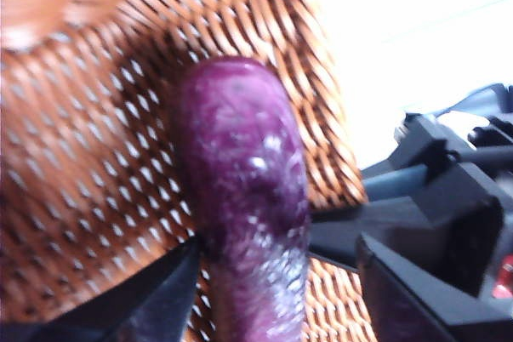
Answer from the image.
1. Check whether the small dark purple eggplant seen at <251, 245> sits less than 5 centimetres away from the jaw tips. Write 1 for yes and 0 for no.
1
